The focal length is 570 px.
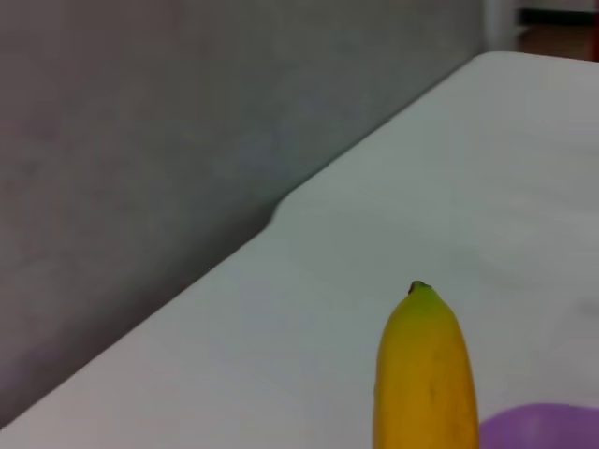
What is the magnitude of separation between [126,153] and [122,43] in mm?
88

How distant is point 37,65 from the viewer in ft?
1.368

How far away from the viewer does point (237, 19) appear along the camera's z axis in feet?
1.686

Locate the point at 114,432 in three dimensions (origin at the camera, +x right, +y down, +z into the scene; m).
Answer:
(-0.141, 0.162, 0.453)

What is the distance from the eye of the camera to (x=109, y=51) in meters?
0.445

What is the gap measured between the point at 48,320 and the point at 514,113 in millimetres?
528

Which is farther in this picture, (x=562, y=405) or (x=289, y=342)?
(x=289, y=342)

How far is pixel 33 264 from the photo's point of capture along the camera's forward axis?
1.527ft

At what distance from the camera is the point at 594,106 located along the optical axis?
62.3 centimetres

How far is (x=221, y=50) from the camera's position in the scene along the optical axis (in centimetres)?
51.3

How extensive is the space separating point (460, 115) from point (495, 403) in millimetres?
388

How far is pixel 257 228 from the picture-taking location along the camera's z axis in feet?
2.026

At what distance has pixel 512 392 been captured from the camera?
390 millimetres

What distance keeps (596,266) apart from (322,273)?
22.4 centimetres

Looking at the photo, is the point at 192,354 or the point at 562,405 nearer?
the point at 562,405

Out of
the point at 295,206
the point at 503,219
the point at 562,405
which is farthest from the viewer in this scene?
the point at 295,206

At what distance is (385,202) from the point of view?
583 millimetres

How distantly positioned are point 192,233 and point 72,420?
19.3 centimetres

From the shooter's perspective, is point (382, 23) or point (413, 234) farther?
point (382, 23)

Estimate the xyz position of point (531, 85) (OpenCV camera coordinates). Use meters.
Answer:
(0.285, -0.170, 0.689)

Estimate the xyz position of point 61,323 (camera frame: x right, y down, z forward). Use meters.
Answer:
(-0.200, 0.083, 0.495)

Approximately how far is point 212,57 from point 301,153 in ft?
0.520

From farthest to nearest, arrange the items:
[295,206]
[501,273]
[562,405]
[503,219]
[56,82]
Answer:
[295,206], [503,219], [501,273], [56,82], [562,405]
